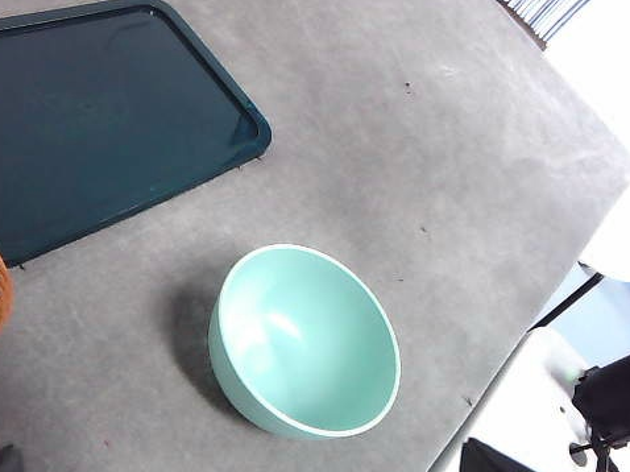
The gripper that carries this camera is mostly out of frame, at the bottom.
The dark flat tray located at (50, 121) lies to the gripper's left.
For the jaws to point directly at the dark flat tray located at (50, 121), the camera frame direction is up.
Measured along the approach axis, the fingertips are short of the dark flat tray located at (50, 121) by 12.0 inches.
